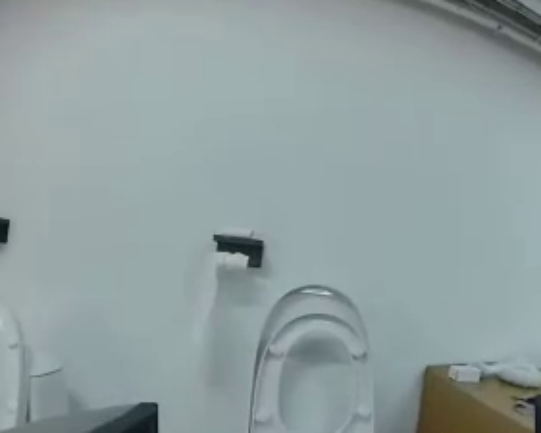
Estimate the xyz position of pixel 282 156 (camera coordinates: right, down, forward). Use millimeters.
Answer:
(40, -232, 1153)

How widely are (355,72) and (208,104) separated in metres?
0.633

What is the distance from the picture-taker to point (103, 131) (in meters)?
1.184

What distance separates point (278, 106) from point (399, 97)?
541 millimetres

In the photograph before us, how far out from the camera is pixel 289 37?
1254mm

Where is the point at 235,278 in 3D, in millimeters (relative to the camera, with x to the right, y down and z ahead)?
(-131, 221, 1073)

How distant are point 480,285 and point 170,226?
132.3 cm

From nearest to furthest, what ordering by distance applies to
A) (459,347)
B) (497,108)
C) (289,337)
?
(289,337)
(459,347)
(497,108)

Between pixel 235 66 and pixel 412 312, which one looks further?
pixel 235 66

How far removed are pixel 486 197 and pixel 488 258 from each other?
0.298 m

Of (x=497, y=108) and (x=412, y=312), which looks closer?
(x=412, y=312)

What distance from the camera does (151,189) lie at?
1.137m

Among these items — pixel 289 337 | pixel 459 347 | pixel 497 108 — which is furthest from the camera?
pixel 497 108

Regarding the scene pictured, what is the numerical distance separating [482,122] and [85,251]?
6.035 ft

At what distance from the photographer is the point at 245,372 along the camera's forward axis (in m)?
1.009

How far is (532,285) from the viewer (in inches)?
40.84

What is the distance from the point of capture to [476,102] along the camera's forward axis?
1.212m

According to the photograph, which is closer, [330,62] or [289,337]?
[289,337]

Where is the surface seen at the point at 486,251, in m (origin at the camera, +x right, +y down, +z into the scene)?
(0.966, 0.131, 1.075)

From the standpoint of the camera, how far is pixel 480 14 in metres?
1.208

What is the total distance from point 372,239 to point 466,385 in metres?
0.672

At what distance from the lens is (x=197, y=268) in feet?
3.549

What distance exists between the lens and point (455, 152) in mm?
1159
